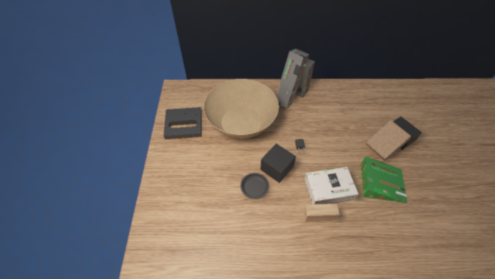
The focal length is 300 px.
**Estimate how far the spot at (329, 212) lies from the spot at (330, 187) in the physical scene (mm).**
66 millimeters.

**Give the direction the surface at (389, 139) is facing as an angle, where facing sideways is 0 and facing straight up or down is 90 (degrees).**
63 deg.

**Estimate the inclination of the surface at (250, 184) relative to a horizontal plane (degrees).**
1 deg.

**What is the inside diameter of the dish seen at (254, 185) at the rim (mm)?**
64 millimeters.

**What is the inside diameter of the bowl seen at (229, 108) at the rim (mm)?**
202 millimeters.

